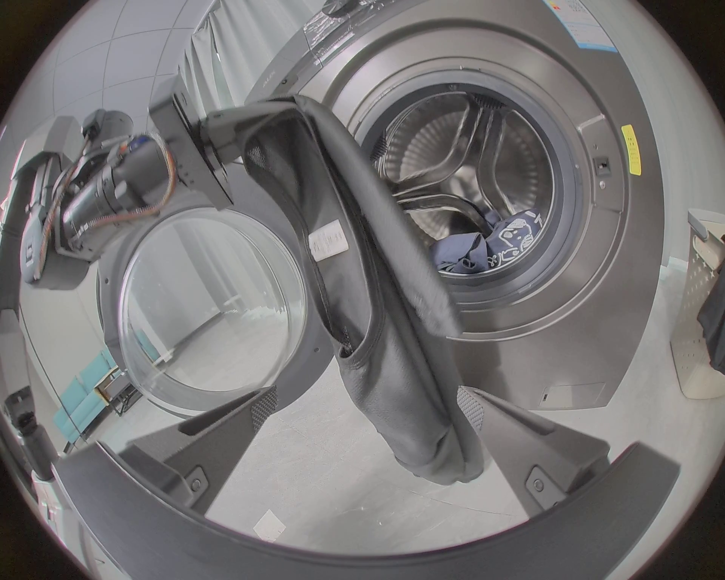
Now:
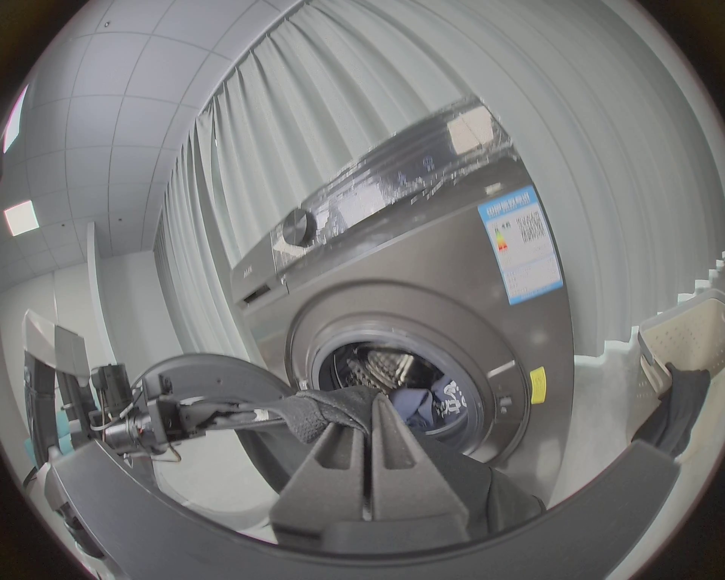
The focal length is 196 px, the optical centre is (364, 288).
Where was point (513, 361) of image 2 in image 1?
[602, 114]
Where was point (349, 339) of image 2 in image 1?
[407, 91]
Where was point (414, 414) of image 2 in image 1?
[462, 258]
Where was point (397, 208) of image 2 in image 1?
out of view
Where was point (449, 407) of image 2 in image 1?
[504, 257]
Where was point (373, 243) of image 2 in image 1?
out of view
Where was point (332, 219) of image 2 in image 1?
out of view
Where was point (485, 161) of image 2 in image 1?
out of view
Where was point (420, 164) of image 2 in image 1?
out of view
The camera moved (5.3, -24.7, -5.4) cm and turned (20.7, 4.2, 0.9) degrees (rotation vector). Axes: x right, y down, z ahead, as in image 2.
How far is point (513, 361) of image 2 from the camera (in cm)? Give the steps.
In image 1: (602, 114)
Lens distortion: too large to triangulate
Estimated depth ≈ 20.2 cm
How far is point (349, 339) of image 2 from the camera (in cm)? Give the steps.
In image 1: (407, 91)
Lens distortion: too large to triangulate
Estimated depth ≈ 30.6 cm
